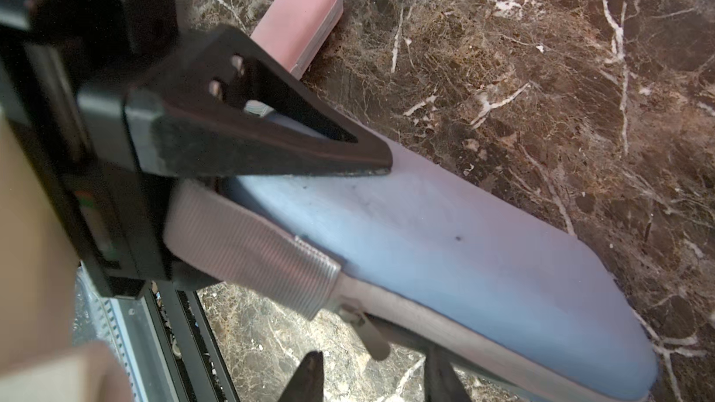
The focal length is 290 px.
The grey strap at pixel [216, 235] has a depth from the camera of 8.9cm.
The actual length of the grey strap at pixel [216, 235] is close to 5.5cm.
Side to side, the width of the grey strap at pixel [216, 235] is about 2.2cm.
